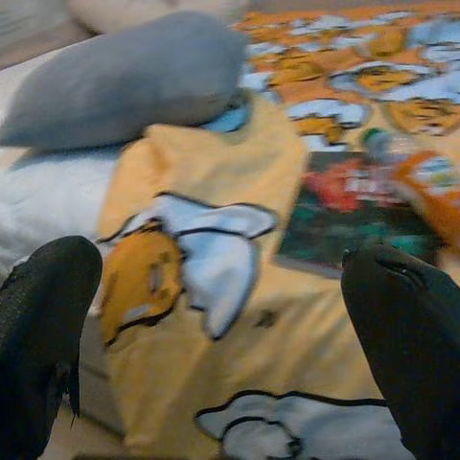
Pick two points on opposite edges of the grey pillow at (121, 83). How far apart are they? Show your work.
Physical span ≈ 38.3 cm
Edges: (9, 110), (244, 55)
Span in pixels = sqrt((244 - 9)^2 + (110 - 55)^2) = 241 px
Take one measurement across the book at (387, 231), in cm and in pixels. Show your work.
Physical span ≈ 14.3 cm
Edges: (295, 200), (438, 249)
Span in pixels = sqrt((438 - 295)^2 + (249 - 200)^2) = 151 px
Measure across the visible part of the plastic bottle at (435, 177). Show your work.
Physical span ≈ 5.6 cm
Edges: (415, 209), (448, 159)
Span in pixels = sqrt((448 - 415)^2 + (209 - 159)^2) = 60 px
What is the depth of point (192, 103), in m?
0.528
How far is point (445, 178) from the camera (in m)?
0.346
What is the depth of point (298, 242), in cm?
38.7
